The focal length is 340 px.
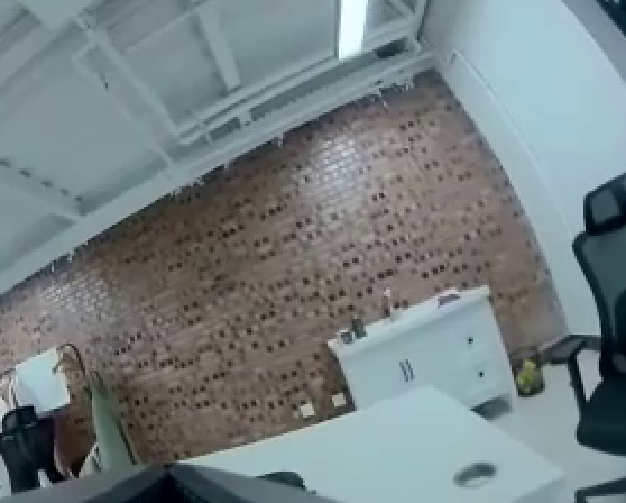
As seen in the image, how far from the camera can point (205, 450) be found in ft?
7.63

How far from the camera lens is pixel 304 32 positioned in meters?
2.44

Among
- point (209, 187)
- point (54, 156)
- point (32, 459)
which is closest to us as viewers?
point (32, 459)

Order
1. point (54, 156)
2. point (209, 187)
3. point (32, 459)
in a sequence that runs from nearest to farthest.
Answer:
point (32, 459), point (54, 156), point (209, 187)

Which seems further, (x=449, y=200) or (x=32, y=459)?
(x=449, y=200)

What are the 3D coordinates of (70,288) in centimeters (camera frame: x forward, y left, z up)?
(253.5, 215.9, -29.9)

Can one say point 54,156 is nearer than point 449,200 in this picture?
Yes

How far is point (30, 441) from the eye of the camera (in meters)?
1.54

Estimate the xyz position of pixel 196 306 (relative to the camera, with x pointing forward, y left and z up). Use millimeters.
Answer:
(2536, 886, -426)

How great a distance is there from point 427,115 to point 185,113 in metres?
1.91

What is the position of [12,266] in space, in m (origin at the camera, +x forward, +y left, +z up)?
(2.522, 2.969, -0.059)

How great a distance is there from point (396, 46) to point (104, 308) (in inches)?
132.62

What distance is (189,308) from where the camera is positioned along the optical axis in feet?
8.31

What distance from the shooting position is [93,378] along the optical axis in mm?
2035

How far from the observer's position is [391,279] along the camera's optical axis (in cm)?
261.1

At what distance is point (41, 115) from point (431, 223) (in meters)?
2.83

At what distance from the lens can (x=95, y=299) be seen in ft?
8.27

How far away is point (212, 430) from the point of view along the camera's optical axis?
236.0 centimetres

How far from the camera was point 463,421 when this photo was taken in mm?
646

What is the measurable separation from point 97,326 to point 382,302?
7.691 ft

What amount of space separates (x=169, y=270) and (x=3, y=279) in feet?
6.47

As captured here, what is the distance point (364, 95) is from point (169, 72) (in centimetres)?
155.5
